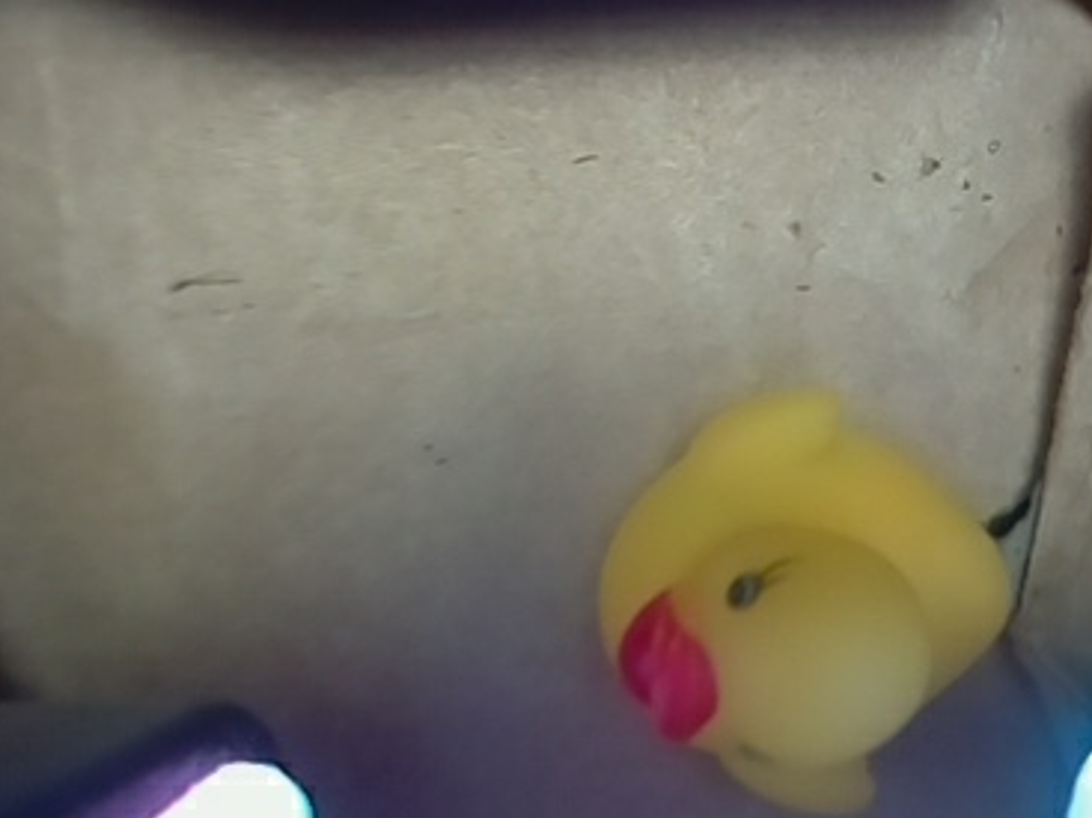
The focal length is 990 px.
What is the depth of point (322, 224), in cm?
8.6
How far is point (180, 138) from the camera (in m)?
0.084
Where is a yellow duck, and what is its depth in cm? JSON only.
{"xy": [798, 590], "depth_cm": 6.8}
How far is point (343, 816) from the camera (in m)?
0.091
